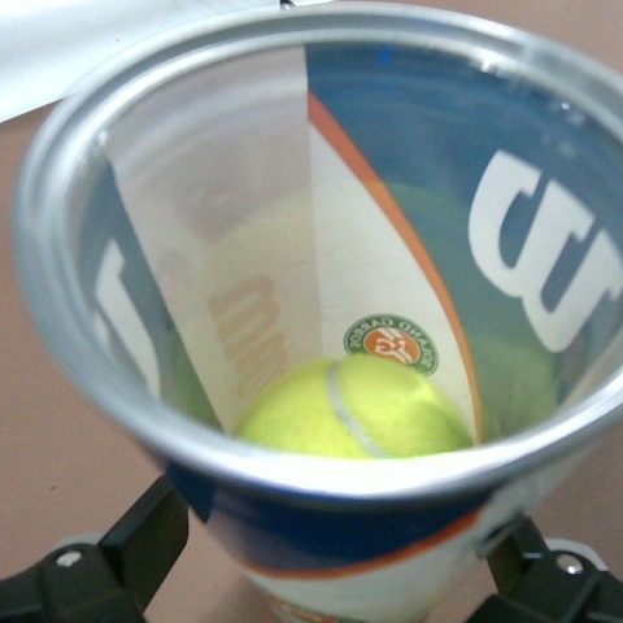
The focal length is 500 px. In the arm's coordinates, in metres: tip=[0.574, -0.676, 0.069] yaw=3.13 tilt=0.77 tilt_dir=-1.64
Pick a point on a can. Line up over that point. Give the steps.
Can: at (544, 247)
Spot straight below the gripper: (336, 561)
Offset right in the image ≈ 0.057 m
Offset up in the image ≈ 0.050 m
Image right, in the arm's axes = (cos(yaw), sin(yaw)) = (cos(3.13), sin(3.13)) = (-1.000, 0.012)
Image up, in the arm's axes = (-sin(yaw), cos(yaw)) = (-0.012, -1.000)
Move = offset right × image right + offset up × image up = 0.057 × (-1.000, 0.012) + 0.050 × (-0.012, -1.000) = (-0.058, -0.049) m
Goal = tip + move = (0.574, -0.676) + (-0.058, -0.049) = (0.516, -0.725) m
Distance to move = √((-0.058)² + (-0.049)²) = 0.076 m
Lined up before moving (within 0.02 m)? 0.076 ≥ 0.02, so no
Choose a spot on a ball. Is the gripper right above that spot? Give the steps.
Ball: at (357, 410)
Spot straight below the gripper: (336, 561)
Offset right in the image ≈ 0.008 m
Offset up in the image ≈ 0.035 m
Image right, in the arm's axes = (cos(yaw), sin(yaw)) = (cos(3.13), sin(3.13)) = (-1.000, 0.012)
Image up, in the arm's axes = (-sin(yaw), cos(yaw)) = (-0.012, -1.000)
Move = offset right × image right + offset up × image up = 0.008 × (-1.000, 0.012) + 0.035 × (-0.012, -1.000) = (-0.008, -0.035) m
Goal = tip + move = (0.574, -0.676) + (-0.008, -0.035) = (0.566, -0.711) m
Distance to move = √((-0.008)² + (-0.035)²) = 0.036 m
Lined up (within 0.02 m)? 0.036 ≥ 0.02, so no
